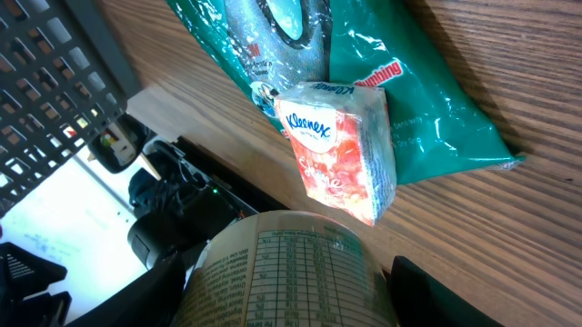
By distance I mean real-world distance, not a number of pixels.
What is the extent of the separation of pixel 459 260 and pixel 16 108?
0.468 m

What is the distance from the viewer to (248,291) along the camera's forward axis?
6.9 centimetres

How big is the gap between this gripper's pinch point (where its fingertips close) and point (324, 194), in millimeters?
85

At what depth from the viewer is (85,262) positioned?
2.521 metres

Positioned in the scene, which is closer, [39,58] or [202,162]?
[39,58]

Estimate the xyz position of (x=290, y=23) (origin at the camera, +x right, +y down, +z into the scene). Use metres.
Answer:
(0.001, -0.069, 0.144)

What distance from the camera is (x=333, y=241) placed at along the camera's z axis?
0.084 m

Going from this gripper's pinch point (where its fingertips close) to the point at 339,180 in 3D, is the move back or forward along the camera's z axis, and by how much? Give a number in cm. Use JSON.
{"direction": "forward", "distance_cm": 6.1}

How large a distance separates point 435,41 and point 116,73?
427 millimetres

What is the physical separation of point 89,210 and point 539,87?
2.960 meters

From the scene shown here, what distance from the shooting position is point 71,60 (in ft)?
1.178

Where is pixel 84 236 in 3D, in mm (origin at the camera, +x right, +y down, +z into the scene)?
(-1721, 624, 2464)

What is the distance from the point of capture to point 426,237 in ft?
0.687

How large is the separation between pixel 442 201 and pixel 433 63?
9.2 cm

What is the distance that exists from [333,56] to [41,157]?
0.419 metres

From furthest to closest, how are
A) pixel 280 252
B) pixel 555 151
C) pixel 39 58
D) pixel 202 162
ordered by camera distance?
pixel 202 162
pixel 39 58
pixel 555 151
pixel 280 252

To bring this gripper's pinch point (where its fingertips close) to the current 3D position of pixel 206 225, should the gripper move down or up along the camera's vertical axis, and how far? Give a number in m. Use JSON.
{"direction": "down", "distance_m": 0.047}

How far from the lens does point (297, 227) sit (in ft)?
0.278

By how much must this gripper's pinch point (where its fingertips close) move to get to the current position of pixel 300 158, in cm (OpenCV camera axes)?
(0.7, -3.7, 7.4)

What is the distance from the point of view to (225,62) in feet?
0.675

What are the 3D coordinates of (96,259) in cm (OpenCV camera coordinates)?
(-168.6, 85.3, 257.6)

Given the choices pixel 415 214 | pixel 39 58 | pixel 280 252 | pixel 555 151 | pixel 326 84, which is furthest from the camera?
pixel 39 58

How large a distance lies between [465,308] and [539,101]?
0.088m

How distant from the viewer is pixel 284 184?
1.072ft

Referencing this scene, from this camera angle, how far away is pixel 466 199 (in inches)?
6.33

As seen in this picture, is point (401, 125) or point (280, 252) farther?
point (401, 125)

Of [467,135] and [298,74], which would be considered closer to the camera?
[467,135]
